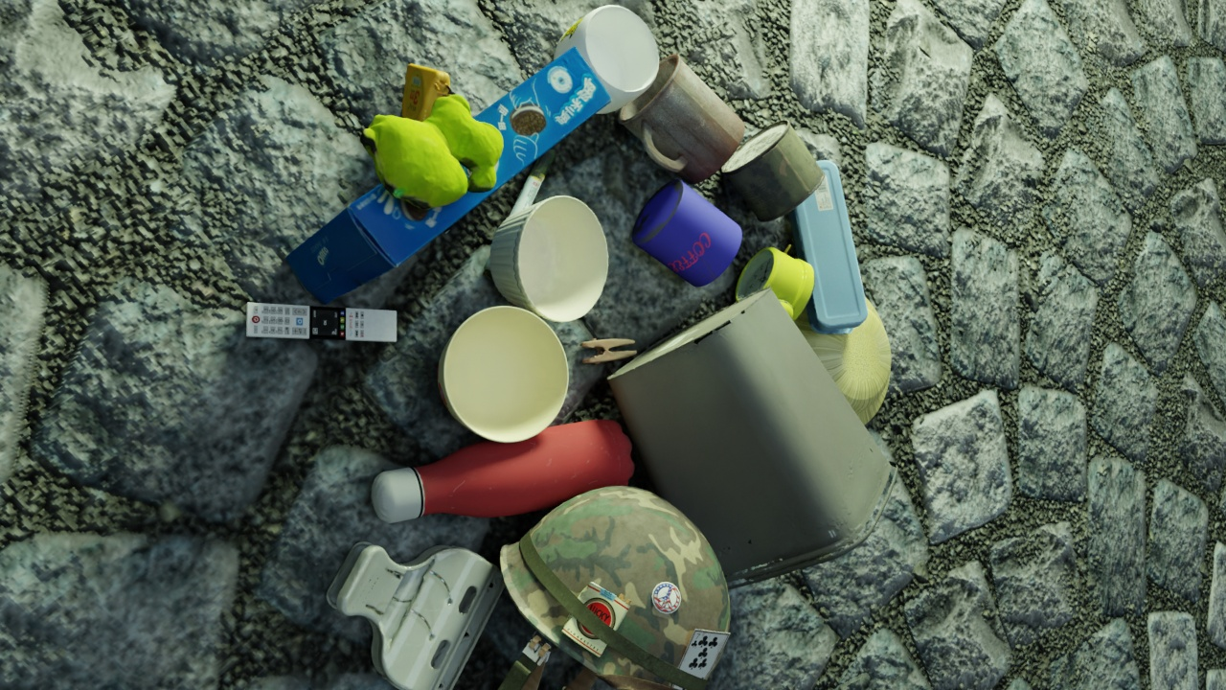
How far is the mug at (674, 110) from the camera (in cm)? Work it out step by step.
Endpoints: (646, 89), (723, 165)
Physical span ≈ 11.2 cm
Span in the image = sqrt((723 - 646)^2 + (165 - 89)^2) = 108 px
Focal length ≈ 880 px
Depth = focal length * physical span / span in the image = 880 * 11.2 / 108 = 91.3 cm
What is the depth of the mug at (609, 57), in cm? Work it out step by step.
Endpoints: (581, 17), (639, 95)
Physical span ≈ 9.8 cm
Span in the image = sqrt((639 - 581)^2 + (95 - 17)^2) = 97 px
Depth = focal length * physical span / span in the image = 880 * 9.8 / 97 = 88.9 cm
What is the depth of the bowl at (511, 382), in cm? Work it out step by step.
Endpoints: (504, 305), (504, 443)
Physical span ≈ 12.4 cm
Span in the image = 443 - 305 = 138 px
Depth = focal length * physical span / span in the image = 880 * 12.4 / 138 = 79.1 cm
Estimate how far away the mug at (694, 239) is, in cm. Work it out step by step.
Endpoints: (644, 204), (730, 265)
Physical span ≈ 11.1 cm
Span in the image = sqrt((730 - 644)^2 + (265 - 204)^2) = 105 px
Depth = focal length * physical span / span in the image = 880 * 11.1 / 105 = 93.0 cm
